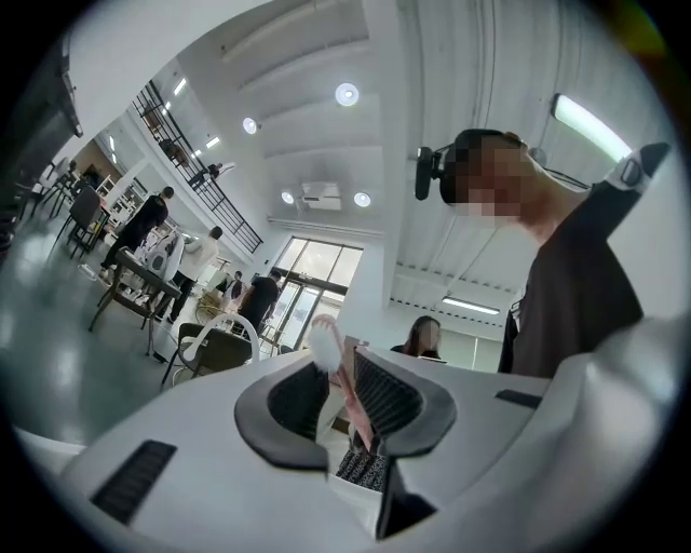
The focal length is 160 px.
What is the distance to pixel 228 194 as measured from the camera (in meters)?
4.746

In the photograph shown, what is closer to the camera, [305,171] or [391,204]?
[391,204]

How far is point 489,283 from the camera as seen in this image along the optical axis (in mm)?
2276

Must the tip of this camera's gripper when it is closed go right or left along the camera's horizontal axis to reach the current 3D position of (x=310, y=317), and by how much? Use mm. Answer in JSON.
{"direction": "left", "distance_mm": 1048}

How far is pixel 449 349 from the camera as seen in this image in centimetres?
362.8

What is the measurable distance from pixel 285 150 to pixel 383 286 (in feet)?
17.670

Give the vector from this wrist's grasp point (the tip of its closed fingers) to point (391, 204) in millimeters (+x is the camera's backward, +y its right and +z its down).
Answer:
(-1514, 513, -761)

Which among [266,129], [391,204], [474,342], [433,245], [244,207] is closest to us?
[391,204]

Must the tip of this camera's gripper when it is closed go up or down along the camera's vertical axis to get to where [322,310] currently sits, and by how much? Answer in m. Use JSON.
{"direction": "down", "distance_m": 1.226}

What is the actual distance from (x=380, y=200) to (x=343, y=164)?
1626mm

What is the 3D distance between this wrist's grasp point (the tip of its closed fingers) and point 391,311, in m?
4.600

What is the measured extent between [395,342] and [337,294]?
2.335 metres

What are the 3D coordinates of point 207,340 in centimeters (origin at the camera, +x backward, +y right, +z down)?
(-66.6, -70.4, 36.6)

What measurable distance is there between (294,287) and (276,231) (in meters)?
2.678

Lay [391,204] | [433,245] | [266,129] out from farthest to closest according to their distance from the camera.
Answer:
[266,129]
[433,245]
[391,204]

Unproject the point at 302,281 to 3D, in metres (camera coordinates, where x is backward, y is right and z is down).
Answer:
(-5.668, -1.414, 0.374)

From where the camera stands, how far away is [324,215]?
611.5cm

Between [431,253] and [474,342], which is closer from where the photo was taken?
[431,253]

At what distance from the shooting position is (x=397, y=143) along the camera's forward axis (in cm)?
106.1

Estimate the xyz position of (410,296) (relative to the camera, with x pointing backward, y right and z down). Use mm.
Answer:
(-3917, 1734, 653)

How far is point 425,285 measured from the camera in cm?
315.7

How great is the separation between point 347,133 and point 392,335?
5611mm

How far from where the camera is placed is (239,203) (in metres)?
5.216

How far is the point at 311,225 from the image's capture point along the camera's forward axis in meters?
5.871

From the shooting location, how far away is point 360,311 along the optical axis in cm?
453.6

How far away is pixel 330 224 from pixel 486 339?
621.1cm

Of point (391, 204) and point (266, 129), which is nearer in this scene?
point (391, 204)
